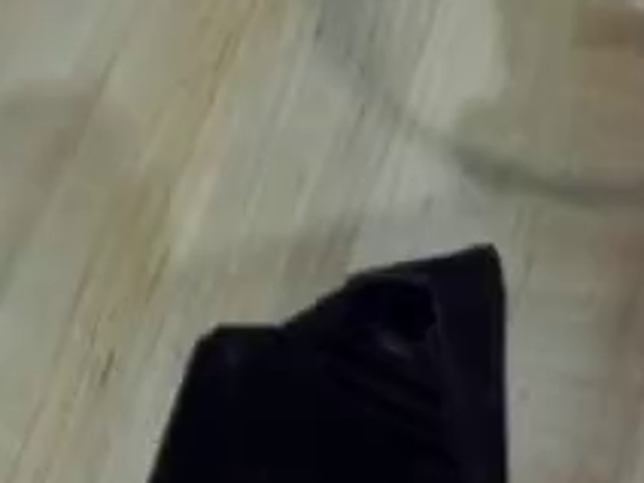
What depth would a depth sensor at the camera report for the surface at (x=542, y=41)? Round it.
0.35 metres
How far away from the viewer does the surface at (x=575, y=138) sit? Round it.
0.33 metres
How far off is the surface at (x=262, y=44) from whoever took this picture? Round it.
0.36 metres
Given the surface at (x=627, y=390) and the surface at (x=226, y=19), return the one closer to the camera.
The surface at (x=627, y=390)
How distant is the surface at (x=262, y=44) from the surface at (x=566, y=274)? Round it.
0.12 metres
